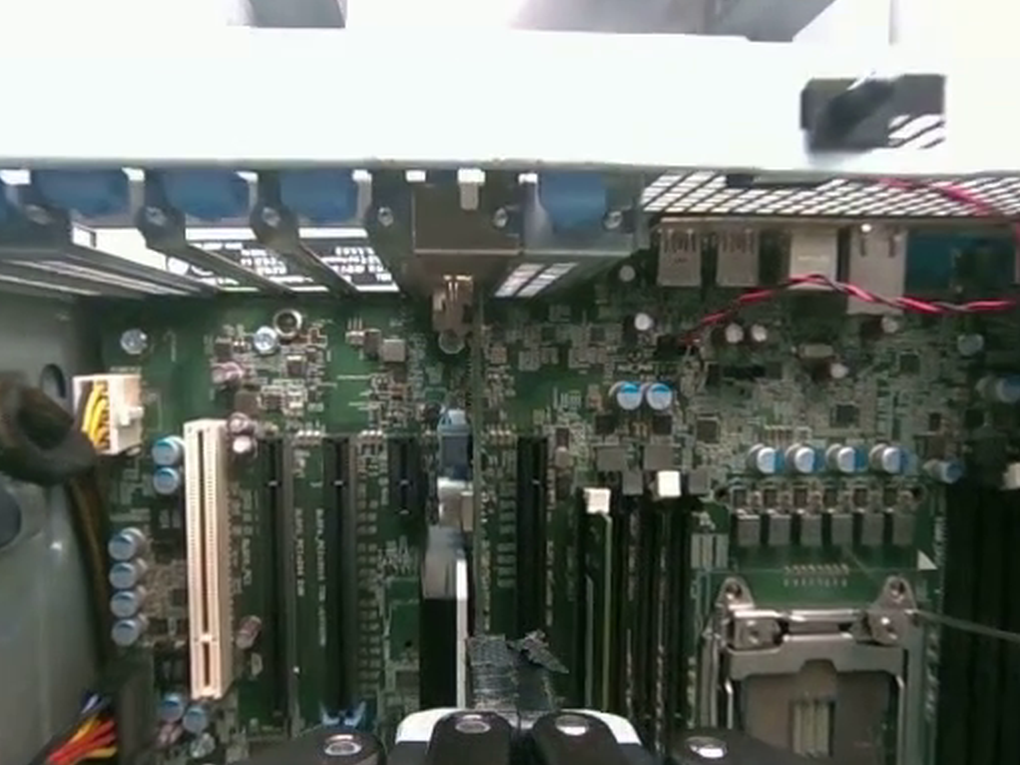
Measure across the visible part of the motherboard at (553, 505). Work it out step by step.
Real span ≈ 27.3 cm
Endpoints: (110, 500), (944, 511)
Span in the image = √((944 - 110)² + (511 - 500)²) = 834 px
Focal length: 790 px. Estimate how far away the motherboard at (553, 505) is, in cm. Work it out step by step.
Depth = focal length · real span / span in the image = 790 · 27.3 / 834 = 25.9 cm
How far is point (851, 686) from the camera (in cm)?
26.1
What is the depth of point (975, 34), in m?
0.269
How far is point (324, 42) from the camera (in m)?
0.097
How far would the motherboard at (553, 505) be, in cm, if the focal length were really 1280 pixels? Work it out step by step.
Depth = focal length · real span / span in the image = 1280 · 27.3 / 834 = 41.9 cm
